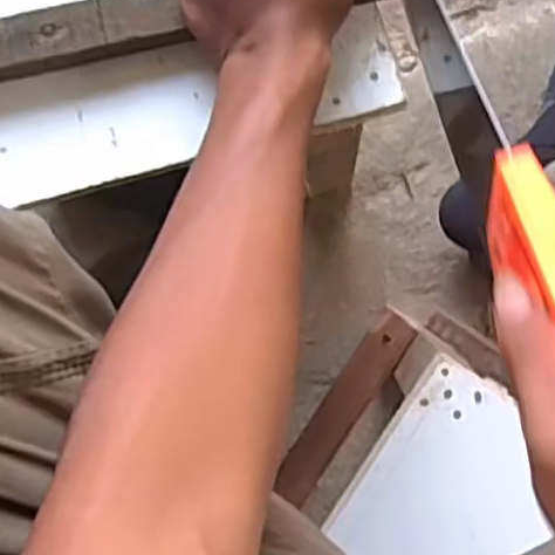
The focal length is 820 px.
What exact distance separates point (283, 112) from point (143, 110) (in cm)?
11.9

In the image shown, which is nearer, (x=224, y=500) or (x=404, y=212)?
(x=224, y=500)

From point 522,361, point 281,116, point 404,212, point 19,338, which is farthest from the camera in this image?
point 404,212

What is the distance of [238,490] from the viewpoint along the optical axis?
28.8 centimetres

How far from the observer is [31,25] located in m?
0.440

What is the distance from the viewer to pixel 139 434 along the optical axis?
11.00 inches

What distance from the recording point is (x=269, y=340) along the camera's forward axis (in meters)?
0.322

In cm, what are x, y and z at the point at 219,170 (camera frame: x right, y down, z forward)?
(-2.5, -4.7, 35.6)

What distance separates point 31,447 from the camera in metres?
0.315

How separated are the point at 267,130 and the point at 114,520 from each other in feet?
0.583

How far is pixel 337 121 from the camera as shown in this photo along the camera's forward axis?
45.1 cm

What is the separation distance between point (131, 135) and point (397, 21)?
13.96 inches

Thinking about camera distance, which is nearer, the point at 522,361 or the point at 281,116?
the point at 522,361

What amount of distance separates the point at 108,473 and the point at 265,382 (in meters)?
0.069

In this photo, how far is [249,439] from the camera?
0.983 ft

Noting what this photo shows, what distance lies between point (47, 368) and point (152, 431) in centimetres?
6.3

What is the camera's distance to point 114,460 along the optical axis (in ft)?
0.895

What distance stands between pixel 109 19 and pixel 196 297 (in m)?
0.204

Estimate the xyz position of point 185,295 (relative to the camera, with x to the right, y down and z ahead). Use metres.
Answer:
(-0.034, 0.006, 0.313)

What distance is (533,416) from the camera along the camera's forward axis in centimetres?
26.4

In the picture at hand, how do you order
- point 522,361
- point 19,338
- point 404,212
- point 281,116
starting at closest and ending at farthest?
point 522,361 → point 19,338 → point 281,116 → point 404,212

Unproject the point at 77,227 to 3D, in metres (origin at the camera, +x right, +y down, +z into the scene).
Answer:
(-0.178, -0.047, 0.751)
